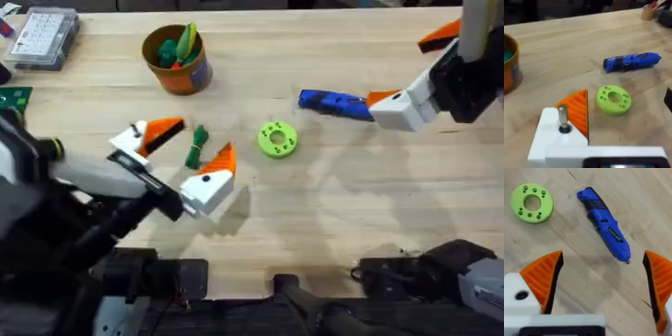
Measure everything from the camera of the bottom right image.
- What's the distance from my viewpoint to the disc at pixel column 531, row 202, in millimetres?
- Somewhere near 393mm.
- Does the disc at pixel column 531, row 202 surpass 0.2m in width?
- No.
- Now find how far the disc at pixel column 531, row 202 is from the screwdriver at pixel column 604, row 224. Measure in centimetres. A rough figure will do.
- About 18cm apart.
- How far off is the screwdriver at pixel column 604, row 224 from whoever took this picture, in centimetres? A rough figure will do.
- 40cm.
